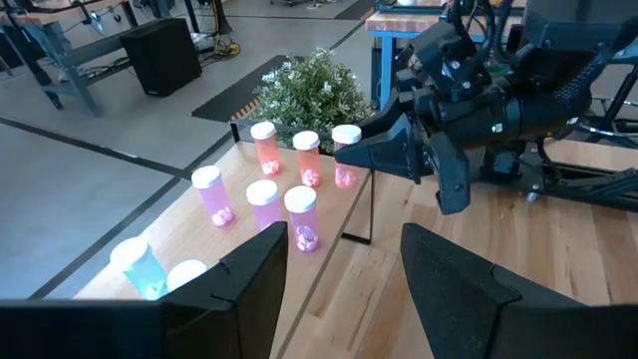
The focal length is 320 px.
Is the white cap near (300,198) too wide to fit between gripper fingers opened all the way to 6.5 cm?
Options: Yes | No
No
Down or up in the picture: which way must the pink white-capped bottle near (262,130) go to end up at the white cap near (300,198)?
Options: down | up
down
